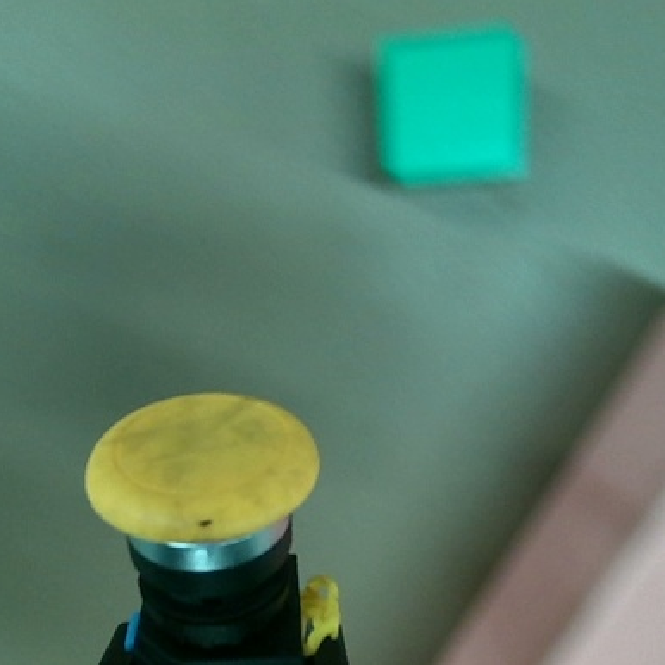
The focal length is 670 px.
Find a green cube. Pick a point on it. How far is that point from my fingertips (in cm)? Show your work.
Where the fingertips would meet: at (228, 655), depth: about 16.4 cm
Green cube: at (450, 87), depth: about 24.7 cm
Forward = object depth - fingertip depth = 24.7 - 16.4 = 8.3 cm
Right of the fingertips: about 7.7 cm
Down from the fingertips: about -18.1 cm
Straight-line distance = sqrt(forward^2 + right^2 + down^2) = sqrt(8.3^2 + 7.7^2 + (-18.1)^2) = 21.3 cm
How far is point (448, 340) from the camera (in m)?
0.316
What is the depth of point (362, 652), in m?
0.362
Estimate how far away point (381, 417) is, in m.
0.329
